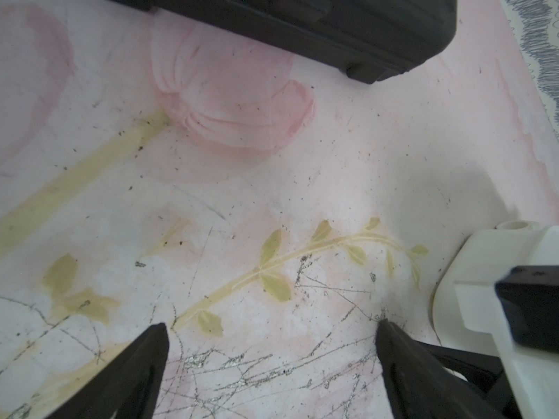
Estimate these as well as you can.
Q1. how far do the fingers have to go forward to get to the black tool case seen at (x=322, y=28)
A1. Around 99 mm

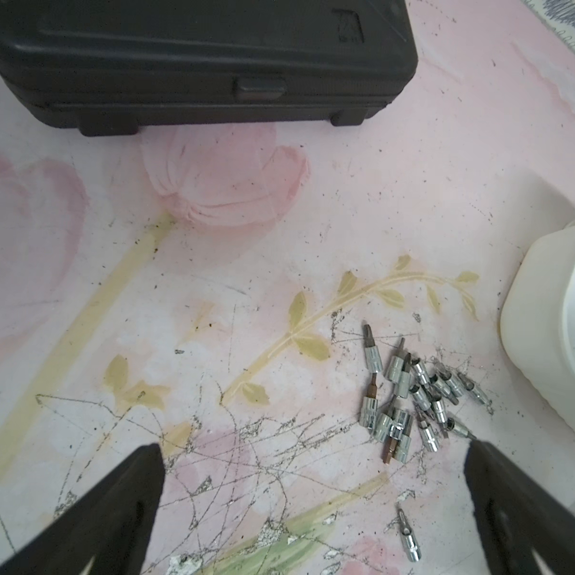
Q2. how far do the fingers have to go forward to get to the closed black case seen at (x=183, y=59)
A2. Around 119 mm

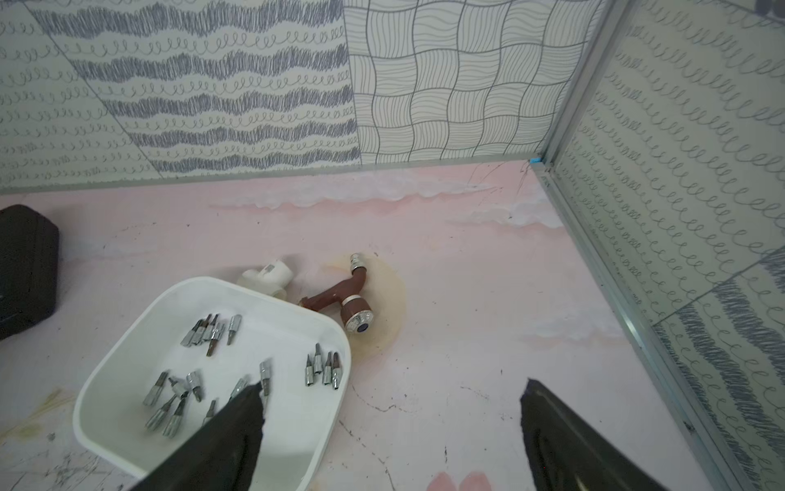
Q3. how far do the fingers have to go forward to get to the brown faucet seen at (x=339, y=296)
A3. Around 229 mm

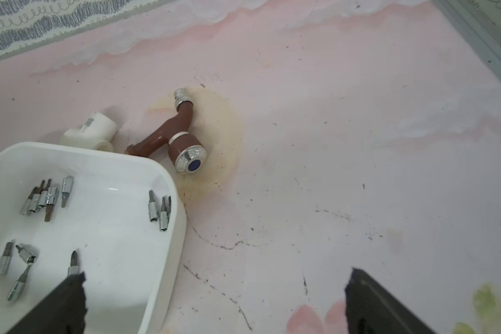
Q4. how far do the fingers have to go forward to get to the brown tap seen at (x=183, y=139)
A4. Around 204 mm

